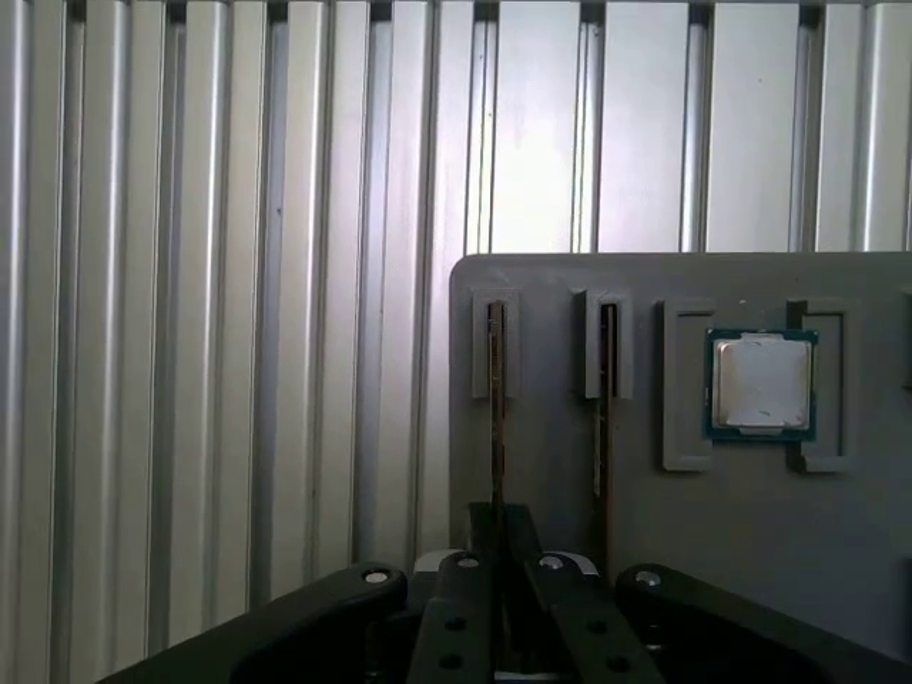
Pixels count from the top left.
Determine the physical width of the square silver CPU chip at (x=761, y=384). 3.4 centimetres
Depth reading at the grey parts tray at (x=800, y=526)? 19.7 centimetres
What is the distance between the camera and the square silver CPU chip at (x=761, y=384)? 18.5 centimetres
